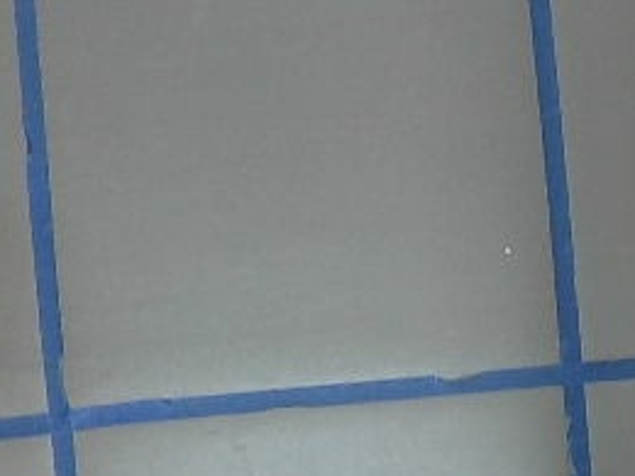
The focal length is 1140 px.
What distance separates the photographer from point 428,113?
53.7cm

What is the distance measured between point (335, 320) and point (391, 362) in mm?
33

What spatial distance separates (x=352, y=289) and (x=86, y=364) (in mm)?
129

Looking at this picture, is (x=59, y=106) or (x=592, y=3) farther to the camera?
(x=59, y=106)

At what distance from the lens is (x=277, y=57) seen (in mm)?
551

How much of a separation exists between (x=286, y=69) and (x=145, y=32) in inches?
2.70

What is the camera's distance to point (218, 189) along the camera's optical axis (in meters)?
0.552

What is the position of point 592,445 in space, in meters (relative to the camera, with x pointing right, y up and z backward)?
(0.126, -0.096, -0.513)

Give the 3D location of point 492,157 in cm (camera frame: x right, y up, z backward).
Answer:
(8.1, 3.8, -53.0)

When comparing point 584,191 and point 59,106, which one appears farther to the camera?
point 59,106

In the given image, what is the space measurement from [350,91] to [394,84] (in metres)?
0.021

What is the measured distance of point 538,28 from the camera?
530 millimetres

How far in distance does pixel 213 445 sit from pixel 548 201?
193mm

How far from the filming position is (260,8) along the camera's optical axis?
554 millimetres

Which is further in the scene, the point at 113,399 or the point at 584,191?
the point at 113,399

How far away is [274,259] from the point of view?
0.545 meters

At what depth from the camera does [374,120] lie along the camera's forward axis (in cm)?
54.1

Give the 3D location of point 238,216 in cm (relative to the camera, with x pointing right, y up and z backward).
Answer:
(-3.6, 1.0, -55.0)

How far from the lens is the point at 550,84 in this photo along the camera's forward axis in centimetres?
52.7

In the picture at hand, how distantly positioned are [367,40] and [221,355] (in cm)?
16.2

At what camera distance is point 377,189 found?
53.9cm
